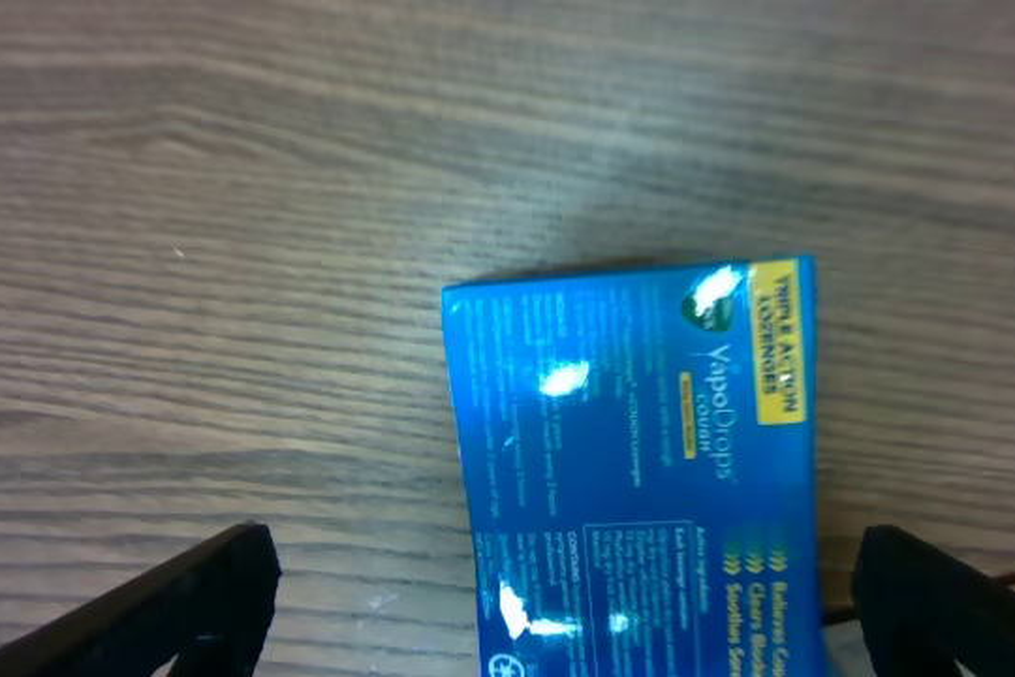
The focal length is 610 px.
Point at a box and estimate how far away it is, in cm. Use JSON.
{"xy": [630, 375], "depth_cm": 13.2}
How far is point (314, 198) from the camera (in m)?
0.16
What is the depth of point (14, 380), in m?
0.18
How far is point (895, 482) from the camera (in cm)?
15.9
